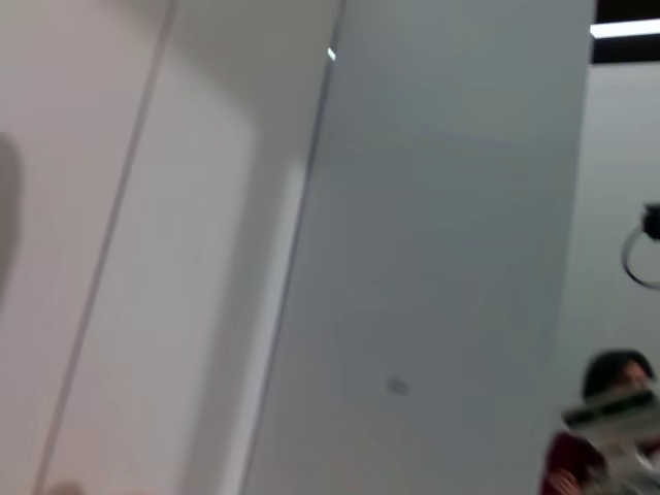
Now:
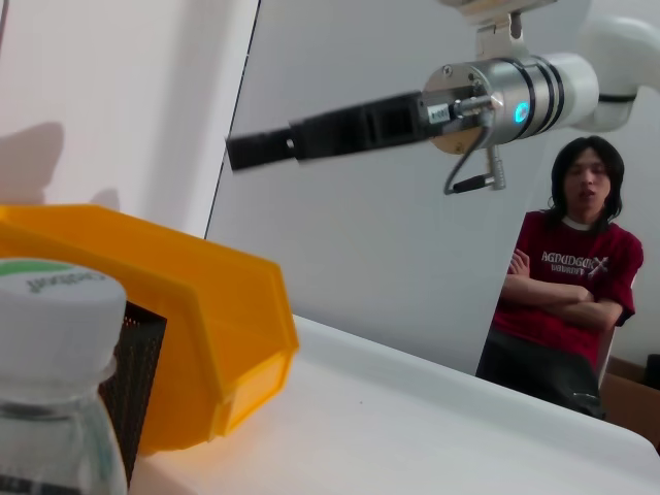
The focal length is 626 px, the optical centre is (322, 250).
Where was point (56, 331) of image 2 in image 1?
out of view
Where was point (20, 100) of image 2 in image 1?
[102, 436]
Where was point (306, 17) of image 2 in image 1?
[335, 313]
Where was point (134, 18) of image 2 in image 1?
[193, 346]
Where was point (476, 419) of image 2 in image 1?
out of view
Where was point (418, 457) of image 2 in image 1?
out of view
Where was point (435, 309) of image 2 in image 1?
out of view
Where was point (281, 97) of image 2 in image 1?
[320, 383]
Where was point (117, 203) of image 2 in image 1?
out of view
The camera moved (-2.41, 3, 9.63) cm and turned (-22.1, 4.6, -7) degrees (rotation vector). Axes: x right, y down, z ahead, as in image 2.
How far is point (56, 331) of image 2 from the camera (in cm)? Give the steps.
Same point in image 1: out of view, so can't triangulate
Depth ~ 13.2 cm
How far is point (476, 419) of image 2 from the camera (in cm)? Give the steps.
Same point in image 1: out of view, so can't triangulate
Depth ~ 62.3 cm
